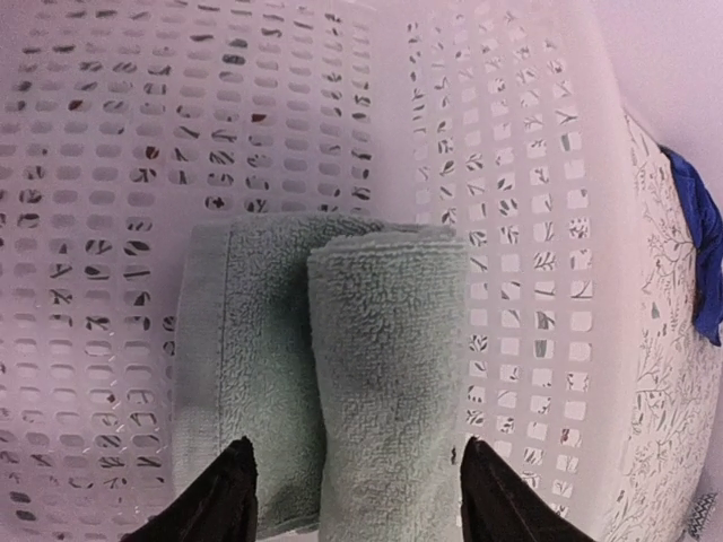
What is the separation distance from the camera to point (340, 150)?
0.177 meters

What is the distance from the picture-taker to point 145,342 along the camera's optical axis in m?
0.134

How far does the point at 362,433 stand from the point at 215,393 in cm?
4.7

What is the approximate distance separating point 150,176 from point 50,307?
0.221 feet

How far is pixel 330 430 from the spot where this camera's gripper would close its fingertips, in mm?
22

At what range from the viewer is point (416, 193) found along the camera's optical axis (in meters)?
0.195

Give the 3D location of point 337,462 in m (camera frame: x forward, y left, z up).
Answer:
(0.112, 0.007, -0.063)

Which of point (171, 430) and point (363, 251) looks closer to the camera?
point (363, 251)

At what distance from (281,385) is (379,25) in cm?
19.4

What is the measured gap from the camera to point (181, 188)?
14.3 cm

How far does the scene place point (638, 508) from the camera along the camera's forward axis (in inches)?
13.57

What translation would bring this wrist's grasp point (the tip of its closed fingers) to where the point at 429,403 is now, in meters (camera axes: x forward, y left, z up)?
(0.019, -0.022, 0.009)

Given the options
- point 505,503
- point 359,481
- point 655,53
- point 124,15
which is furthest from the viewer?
point 655,53

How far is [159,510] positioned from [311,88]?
20.7cm

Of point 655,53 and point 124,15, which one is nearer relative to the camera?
point 124,15

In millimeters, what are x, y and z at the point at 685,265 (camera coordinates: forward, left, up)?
(401, -453, 0)

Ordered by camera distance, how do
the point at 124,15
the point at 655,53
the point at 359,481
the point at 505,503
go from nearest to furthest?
the point at 505,503 < the point at 359,481 < the point at 124,15 < the point at 655,53

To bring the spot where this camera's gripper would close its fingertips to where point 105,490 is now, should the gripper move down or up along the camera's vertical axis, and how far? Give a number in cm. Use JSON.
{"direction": "down", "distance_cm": 4.4}

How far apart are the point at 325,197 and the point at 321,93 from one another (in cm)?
5.3

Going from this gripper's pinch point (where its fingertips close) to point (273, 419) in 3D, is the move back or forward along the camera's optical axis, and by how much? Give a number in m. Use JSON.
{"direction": "forward", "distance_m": 0.025}

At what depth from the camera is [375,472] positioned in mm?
108

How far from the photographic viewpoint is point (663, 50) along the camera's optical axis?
245 mm

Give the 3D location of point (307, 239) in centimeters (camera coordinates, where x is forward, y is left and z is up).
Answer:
(12.6, 1.7, 0.8)

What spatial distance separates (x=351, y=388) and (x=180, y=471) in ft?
0.216

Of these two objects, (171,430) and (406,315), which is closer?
(406,315)

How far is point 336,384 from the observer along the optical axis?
0.370ft

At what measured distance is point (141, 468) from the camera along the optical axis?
0.425 feet
